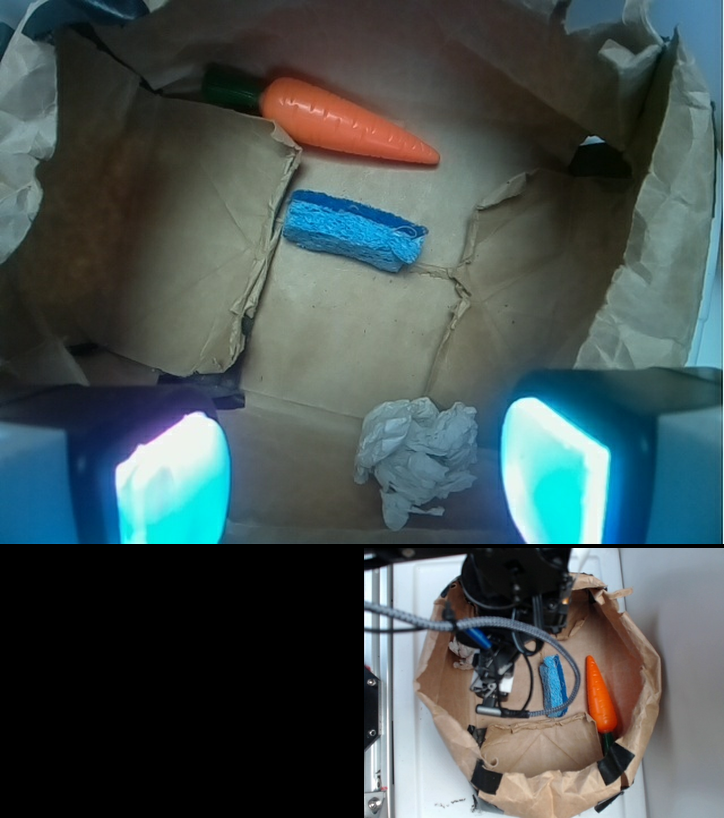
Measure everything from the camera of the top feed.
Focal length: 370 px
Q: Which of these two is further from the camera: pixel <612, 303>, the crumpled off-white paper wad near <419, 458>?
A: The crumpled off-white paper wad near <419, 458>.
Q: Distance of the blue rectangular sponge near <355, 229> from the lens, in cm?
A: 17.6 cm.
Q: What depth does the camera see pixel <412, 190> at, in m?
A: 0.202 m.
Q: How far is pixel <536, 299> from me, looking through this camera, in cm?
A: 19.3 cm.
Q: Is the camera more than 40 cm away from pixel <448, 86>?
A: No.
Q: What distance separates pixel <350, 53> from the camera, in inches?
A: 7.0 in.
